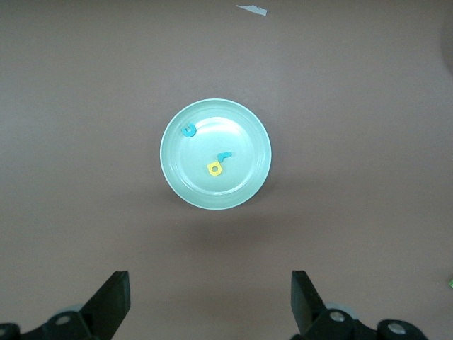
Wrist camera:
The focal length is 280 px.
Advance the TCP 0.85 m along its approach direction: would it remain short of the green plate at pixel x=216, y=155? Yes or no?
No
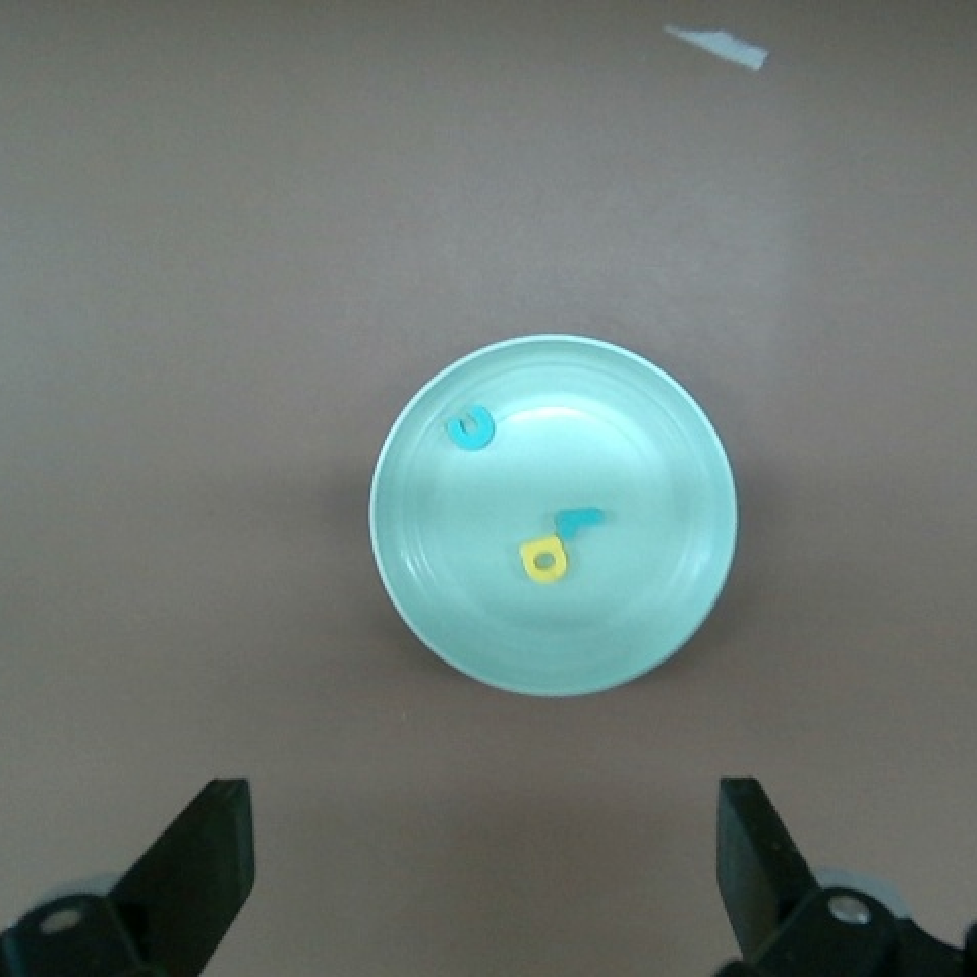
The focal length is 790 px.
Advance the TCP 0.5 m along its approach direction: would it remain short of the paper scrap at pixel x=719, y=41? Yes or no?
No
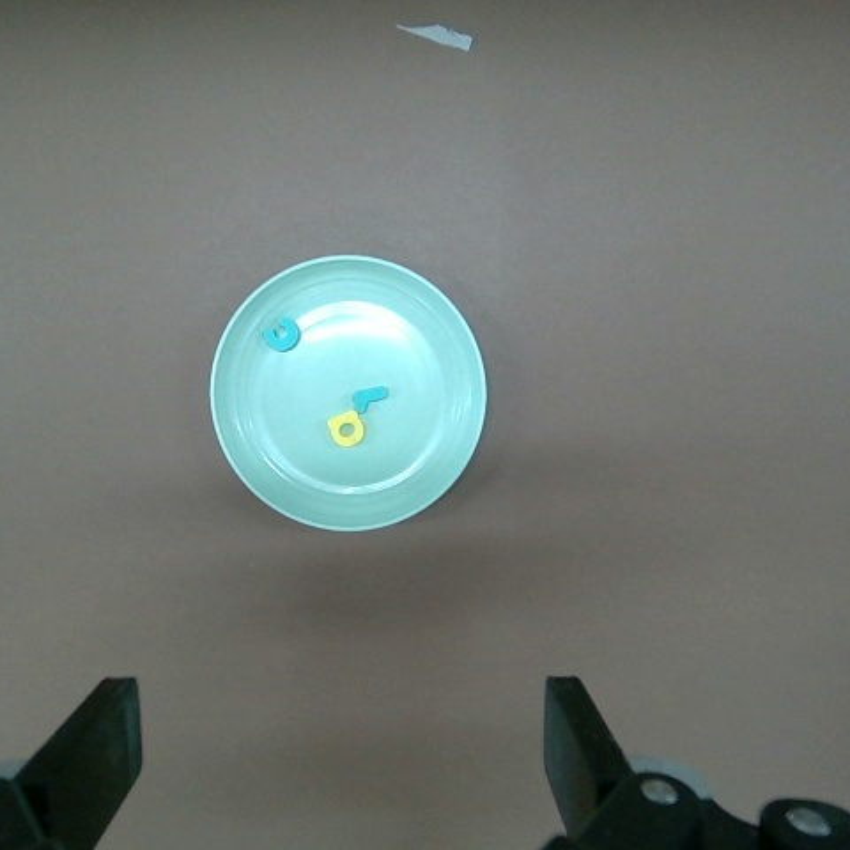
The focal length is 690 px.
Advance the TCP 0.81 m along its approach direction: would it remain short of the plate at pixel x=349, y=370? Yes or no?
No
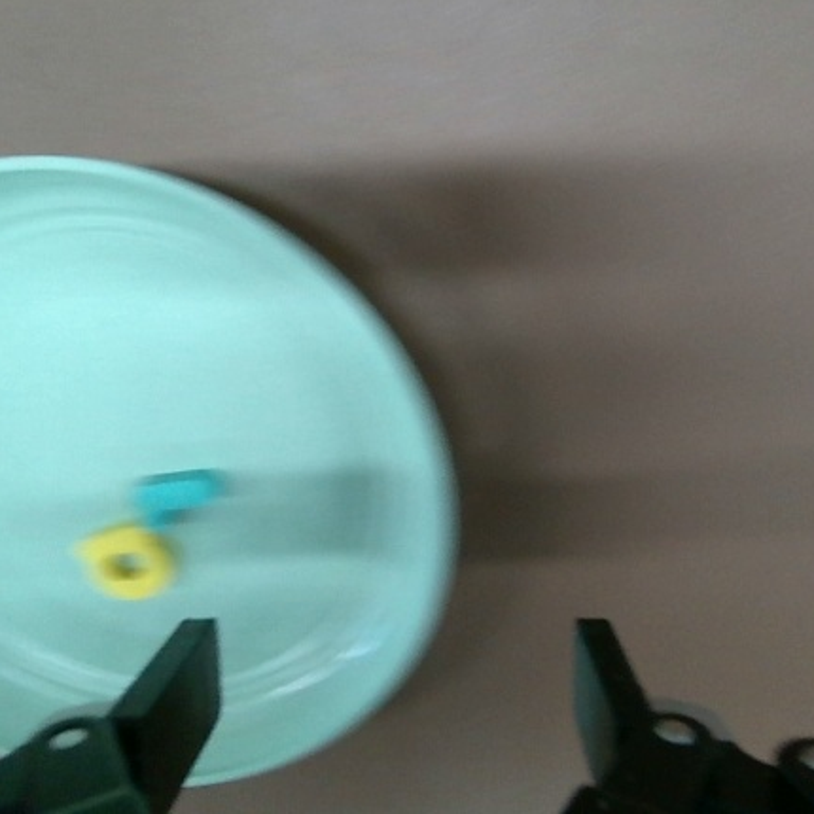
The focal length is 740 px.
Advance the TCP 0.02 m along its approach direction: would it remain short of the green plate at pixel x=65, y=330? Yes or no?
Yes
